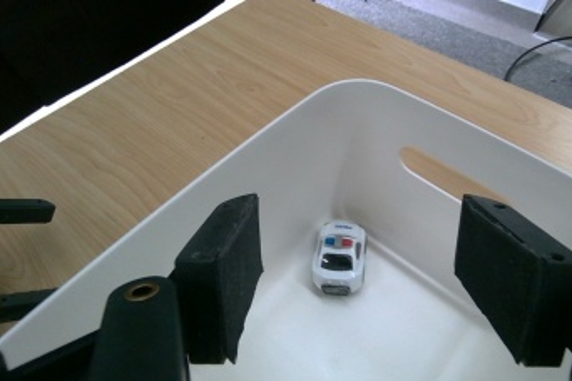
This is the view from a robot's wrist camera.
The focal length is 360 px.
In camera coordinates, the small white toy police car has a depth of 28 cm.
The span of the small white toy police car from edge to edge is 4 cm.
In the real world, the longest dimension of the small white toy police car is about 6 cm.
